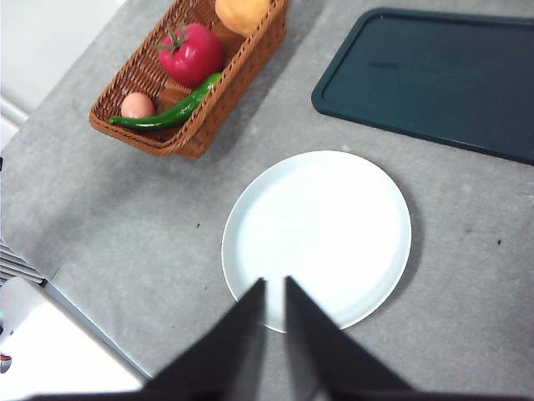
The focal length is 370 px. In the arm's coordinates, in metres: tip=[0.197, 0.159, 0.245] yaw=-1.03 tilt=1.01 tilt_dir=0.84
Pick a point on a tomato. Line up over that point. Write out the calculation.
Tomato: at (193, 52)
Spot straight below the gripper: (392, 380)
Error right in the picture ≈ -0.176 m
Error up in the picture ≈ 0.385 m
Picture right, in the arm's axes = (cos(yaw), sin(yaw)) = (cos(-1.03), sin(-1.03)) = (0.515, -0.857)
Picture up, in the arm's axes = (-sin(yaw), cos(yaw)) = (0.857, 0.515)
Move = error right × picture right + error up × picture up = -0.176 × (0.515, -0.857) + 0.385 × (0.857, 0.515) = (0.239, 0.349) m
New position = tip + move = (0.197, 0.159) + (0.239, 0.349) = (0.436, 0.508) m
Length of the move = √(0.239² + 0.349²) = 0.423 m
Lined up to begin with (within 0.02 m)? 0.423 ≥ 0.02, so no
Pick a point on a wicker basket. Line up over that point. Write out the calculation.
Wicker basket: at (219, 109)
Spot straight below the gripper: (392, 380)
Error right in the picture ≈ -0.155 m
Error up in the picture ≈ 0.309 m
Picture right, in the arm's axes = (cos(yaw), sin(yaw)) = (cos(-1.03), sin(-1.03)) = (0.515, -0.857)
Picture up, in the arm's axes = (-sin(yaw), cos(yaw)) = (0.857, 0.515)
Move = error right × picture right + error up × picture up = -0.155 × (0.515, -0.857) + 0.309 × (0.857, 0.515) = (0.185, 0.292) m
New position = tip + move = (0.197, 0.159) + (0.185, 0.292) = (0.382, 0.451) m
Length of the move = √(0.185² + 0.292²) = 0.346 m
Lined up to begin with (within 0.02 m)? 0.346 ≥ 0.02, so no
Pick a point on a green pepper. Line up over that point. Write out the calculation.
Green pepper: at (168, 113)
Spot straight below the gripper: (392, 380)
Error right in the picture ≈ -0.227 m
Error up in the picture ≈ 0.323 m
Picture right, in the arm's axes = (cos(yaw), sin(yaw)) = (cos(-1.03), sin(-1.03)) = (0.515, -0.857)
Picture up, in the arm's axes = (-sin(yaw), cos(yaw)) = (0.857, 0.515)
Move = error right × picture right + error up × picture up = -0.227 × (0.515, -0.857) + 0.323 × (0.857, 0.515) = (0.160, 0.361) m
New position = tip + move = (0.197, 0.159) + (0.160, 0.361) = (0.357, 0.520) m
Length of the move = √(0.160² + 0.361²) = 0.395 m
Lined up to begin with (within 0.02 m)? 0.395 ≥ 0.02, so no
